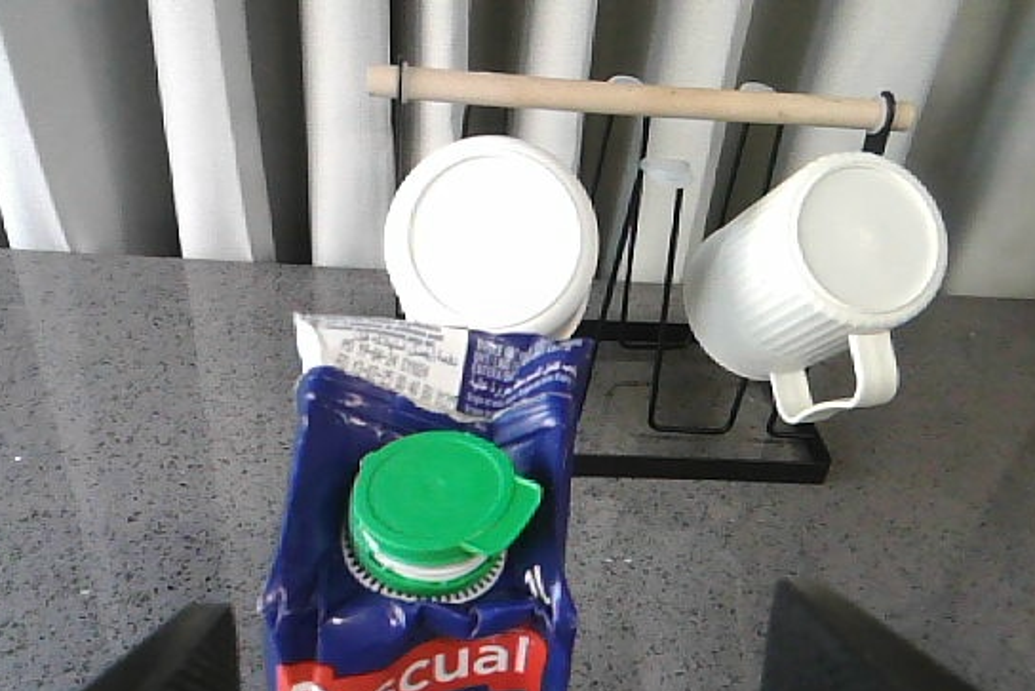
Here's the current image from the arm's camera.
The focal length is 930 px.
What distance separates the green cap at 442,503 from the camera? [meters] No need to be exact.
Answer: Depth: 0.17 meters.
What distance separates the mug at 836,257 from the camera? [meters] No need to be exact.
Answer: Depth: 0.37 meters.
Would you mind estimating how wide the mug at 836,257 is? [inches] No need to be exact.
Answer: Best guess: 4 inches.
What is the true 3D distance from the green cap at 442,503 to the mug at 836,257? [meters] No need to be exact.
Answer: roughly 0.26 meters
